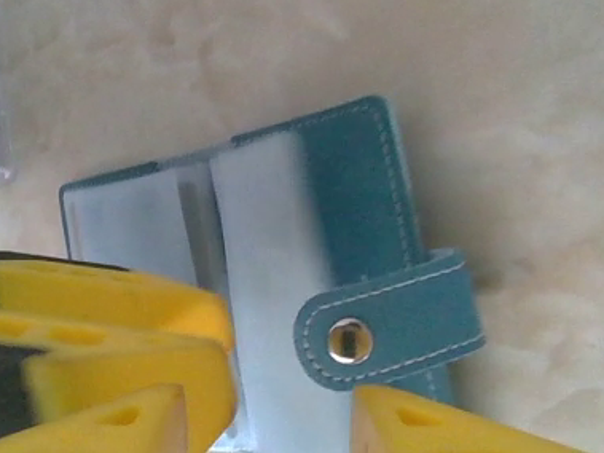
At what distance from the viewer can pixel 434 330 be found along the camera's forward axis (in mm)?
139

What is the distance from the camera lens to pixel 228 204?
0.609ft

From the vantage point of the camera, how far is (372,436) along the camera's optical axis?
8.1 cm

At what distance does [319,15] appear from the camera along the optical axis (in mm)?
180

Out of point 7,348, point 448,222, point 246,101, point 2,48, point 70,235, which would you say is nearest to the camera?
point 7,348

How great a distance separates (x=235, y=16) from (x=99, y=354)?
133 mm

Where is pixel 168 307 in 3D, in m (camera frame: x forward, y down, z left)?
(0.158, 0.020, 0.034)

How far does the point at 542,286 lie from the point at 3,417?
0.397ft

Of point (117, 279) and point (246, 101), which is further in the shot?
point (246, 101)

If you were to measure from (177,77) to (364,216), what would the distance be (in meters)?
0.10

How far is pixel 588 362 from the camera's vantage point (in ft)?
0.50

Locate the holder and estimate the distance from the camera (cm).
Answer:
(354,181), 15.8 cm

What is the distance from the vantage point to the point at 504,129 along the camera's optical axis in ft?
0.51

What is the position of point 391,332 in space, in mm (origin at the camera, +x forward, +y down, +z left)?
(137, 22, -19)

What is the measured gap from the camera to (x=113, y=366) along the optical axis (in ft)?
0.33

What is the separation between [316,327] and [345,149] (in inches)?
1.88

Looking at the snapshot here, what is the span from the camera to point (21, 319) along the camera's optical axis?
0.11 m
